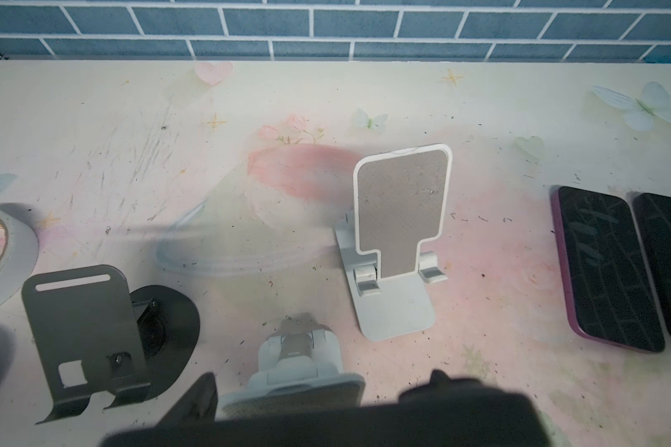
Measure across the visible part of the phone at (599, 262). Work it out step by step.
True size ≈ 14.5 cm
Edges: (582, 189), (620, 346)
Size in pixels = √((620 − 582)² + (346 − 189)²) = 162 px
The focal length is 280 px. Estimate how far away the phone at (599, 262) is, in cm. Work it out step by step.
Distance = focal length × true size ÷ size in pixels = 280 × 14.5 ÷ 162 = 25.1 cm
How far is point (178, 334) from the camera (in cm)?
23.8
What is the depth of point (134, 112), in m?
0.356
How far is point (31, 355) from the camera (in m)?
0.231
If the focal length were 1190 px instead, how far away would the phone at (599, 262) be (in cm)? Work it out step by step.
Distance = focal length × true size ÷ size in pixels = 1190 × 14.5 ÷ 162 = 106.5 cm
